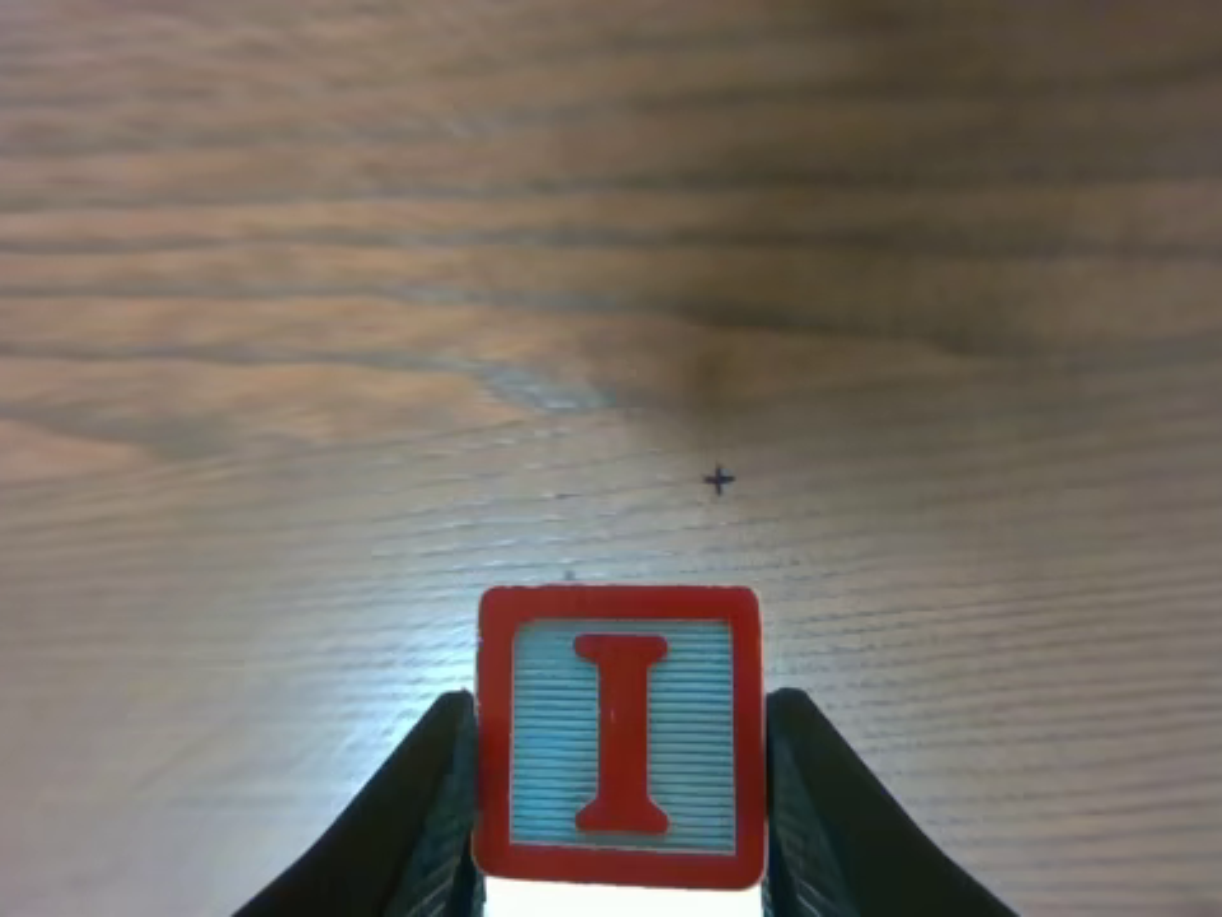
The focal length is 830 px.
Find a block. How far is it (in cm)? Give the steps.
Location: (619, 663)
Edges: (479, 733), (761, 738)
Apparent size = √((761 − 479)² + (738 − 733)²) = 282 px
Actual size ≈ 2.8 cm
Depth = focal length × actual size ÷ apparent size = 830 × 2.8 ÷ 282 = 8.2 cm
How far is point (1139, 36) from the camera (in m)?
0.159
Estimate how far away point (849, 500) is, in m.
0.170
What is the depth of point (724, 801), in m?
0.080
